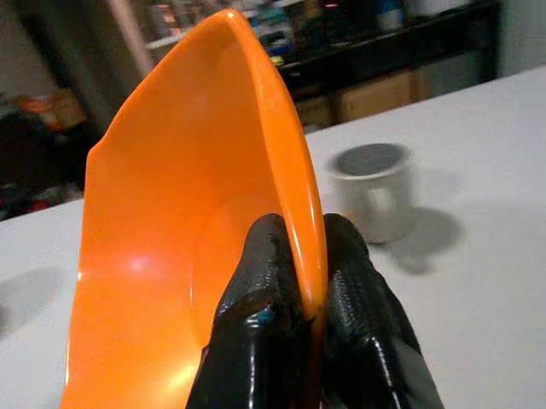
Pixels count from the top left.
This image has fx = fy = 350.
How far into the scene is the small grey cup seen at 371,192, counting from the camera? (Unit: metres)
0.319 metres

So how far away from us is point 355,175 in this picture? (Unit: metres)
0.359 metres

Estimate the true distance between point 127,181 and the small grey cup seen at 371,192. (Unit: metres)
0.212 metres

How far away does point 212,110 sit from the point where this was shot? (Unit: metres)
0.147 metres

Estimate the distance between the camera and point 135,153. (Unit: metres)
0.189 metres

Distance from point 355,175 to point 135,153? (Unit: metres)
0.234 metres

Q: distance between point 212,110 and point 200,313? (Unit: metres)
0.111 metres

